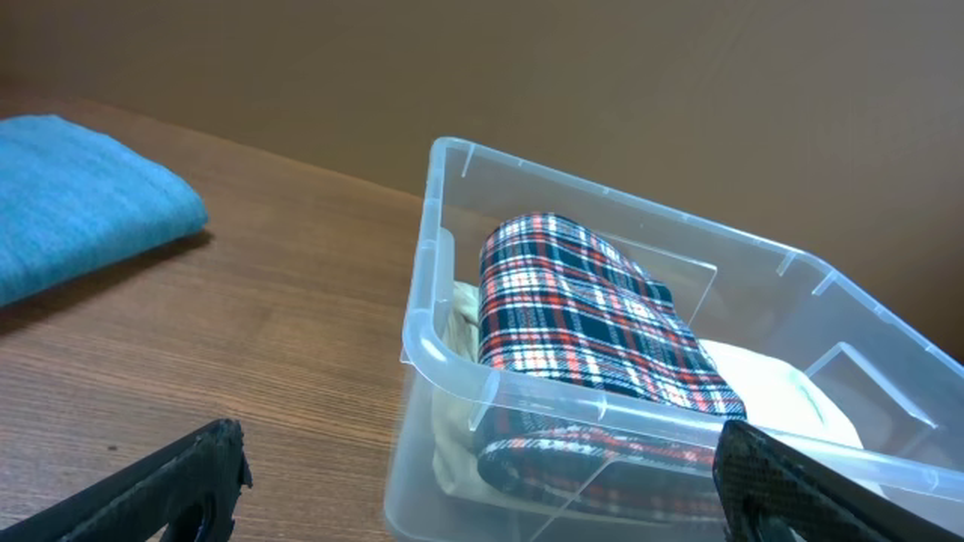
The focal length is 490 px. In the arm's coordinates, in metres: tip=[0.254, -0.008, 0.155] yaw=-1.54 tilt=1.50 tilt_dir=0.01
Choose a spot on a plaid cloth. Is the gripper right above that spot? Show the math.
Plaid cloth: at (595, 309)
Spot straight below the gripper: below the picture
Error right in the picture ≈ 0.101 m
Error up in the picture ≈ 0.192 m
Picture right, in the arm's axes = (cos(yaw), sin(yaw)) = (cos(-1.54), sin(-1.54)) = (0.031, -1.000)
Picture up, in the arm's axes = (-sin(yaw), cos(yaw)) = (1.000, 0.031)
Move = error right · picture right + error up · picture up = 0.101 · (0.031, -1.000) + 0.192 · (1.000, 0.031) = (0.195, -0.095) m
New position = tip + move = (0.254, -0.008) + (0.195, -0.095) = (0.449, -0.103) m
Length of the move = √(0.195² + (-0.095)²) = 0.217 m
Lined up (within 0.02 m)? 0.217 ≥ 0.02, so no
